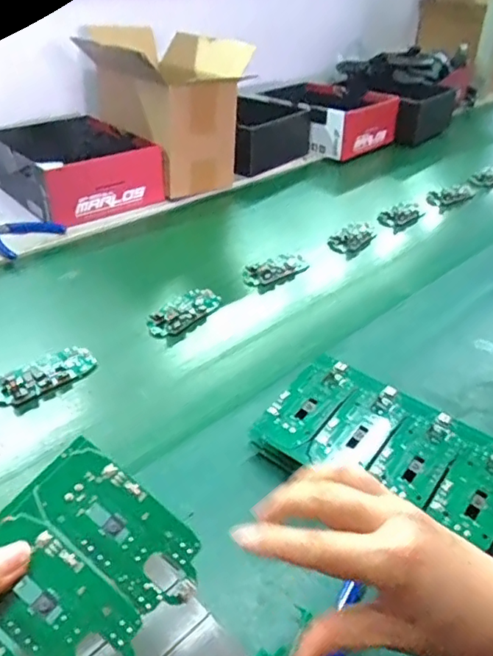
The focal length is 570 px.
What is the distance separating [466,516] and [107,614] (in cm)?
25.4

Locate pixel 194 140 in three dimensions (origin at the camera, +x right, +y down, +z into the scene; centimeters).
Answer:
(-7.8, -28.3, 85.4)

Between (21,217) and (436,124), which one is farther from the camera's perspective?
(436,124)

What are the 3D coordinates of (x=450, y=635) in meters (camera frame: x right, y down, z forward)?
(0.099, 0.148, 0.281)

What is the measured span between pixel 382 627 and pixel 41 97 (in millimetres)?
983

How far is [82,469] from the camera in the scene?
0.327m

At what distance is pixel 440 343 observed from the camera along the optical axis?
24.13 inches

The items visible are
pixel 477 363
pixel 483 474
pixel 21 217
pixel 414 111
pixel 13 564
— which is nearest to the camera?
pixel 13 564

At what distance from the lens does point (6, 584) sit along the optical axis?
10.94 inches

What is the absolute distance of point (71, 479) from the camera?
0.323m

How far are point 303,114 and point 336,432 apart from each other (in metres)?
0.758

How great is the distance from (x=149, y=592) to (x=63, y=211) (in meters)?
0.616

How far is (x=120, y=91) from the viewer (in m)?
0.878

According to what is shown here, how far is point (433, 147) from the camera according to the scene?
125.4cm

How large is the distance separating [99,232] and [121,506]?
59.3 centimetres

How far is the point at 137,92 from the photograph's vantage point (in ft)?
2.725

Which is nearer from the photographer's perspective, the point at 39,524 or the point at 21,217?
the point at 39,524

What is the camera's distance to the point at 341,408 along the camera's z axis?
0.479 metres

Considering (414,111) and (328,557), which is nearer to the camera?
(328,557)

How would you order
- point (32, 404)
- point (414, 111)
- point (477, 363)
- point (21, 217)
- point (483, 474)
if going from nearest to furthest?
point (483, 474)
point (32, 404)
point (477, 363)
point (21, 217)
point (414, 111)

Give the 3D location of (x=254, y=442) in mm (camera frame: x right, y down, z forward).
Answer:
(7, 96, 484)

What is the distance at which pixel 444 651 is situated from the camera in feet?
0.931

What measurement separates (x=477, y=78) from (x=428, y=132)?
0.279 metres
